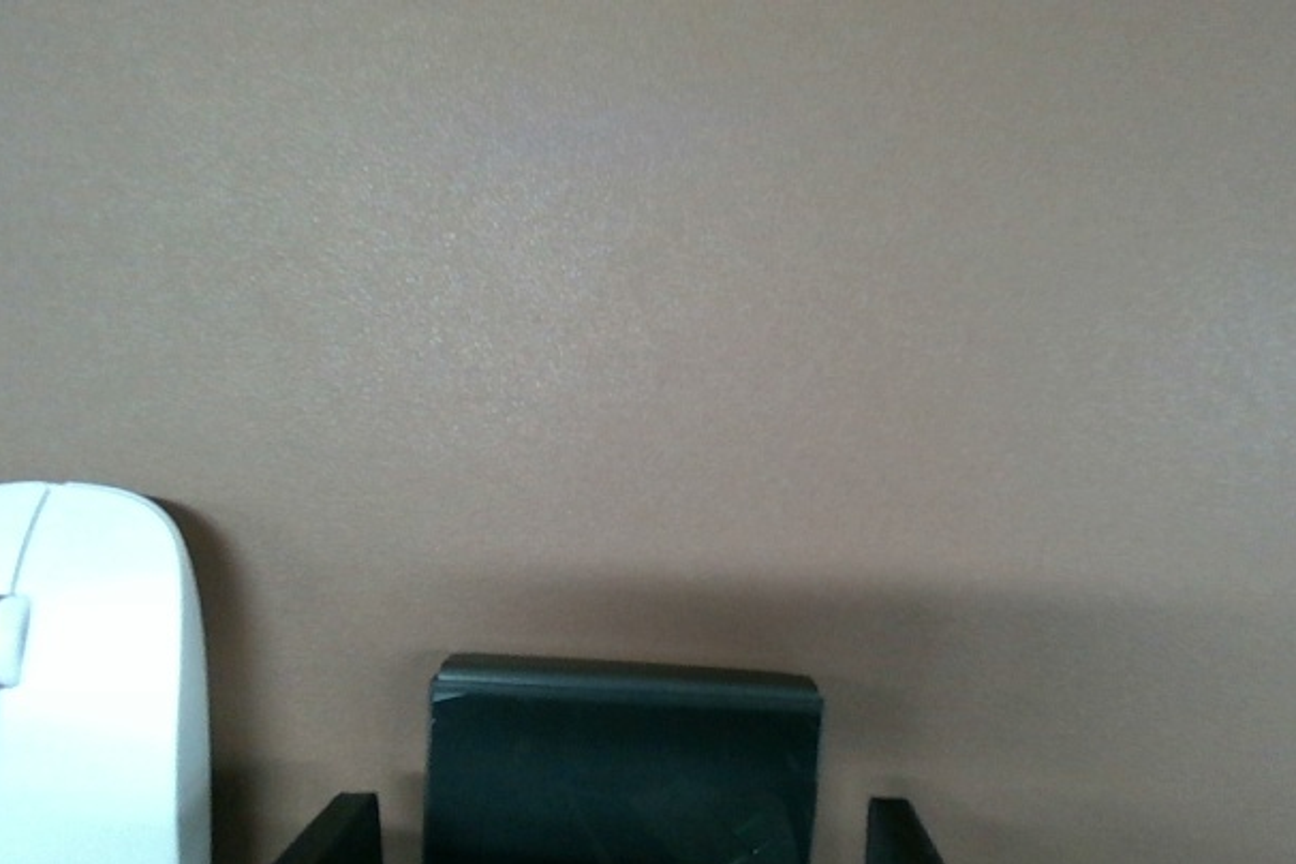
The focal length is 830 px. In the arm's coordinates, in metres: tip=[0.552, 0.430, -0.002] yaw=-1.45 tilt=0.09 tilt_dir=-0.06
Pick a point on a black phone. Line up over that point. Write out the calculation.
Black phone: pixel (621, 837)
Going straight down, the gripper lands at: (630, 817)
Gap right in the image ≈ -0.001 m
Gap up in the image ≈ 0.002 m
Image right, in the arm's axes = (cos(yaw), sin(yaw)) = (cos(-1.45), sin(-1.45)) = (0.121, -0.993)
Image up, in the arm's axes = (-sin(yaw), cos(yaw)) = (0.993, 0.121)
Move = gap right × image right + gap up × image up = -0.001 × (0.121, -0.993) + 0.002 × (0.993, 0.121) = (0.002, 0.001) m
Target = tip + move = (0.552, 0.430) + (0.002, 0.001) = (0.554, 0.431) m
Length of the move = √(0.002² + 0.001²) = 0.002 m
Lined up already (within 0.02 m)? 0.002 < 0.02, so yes
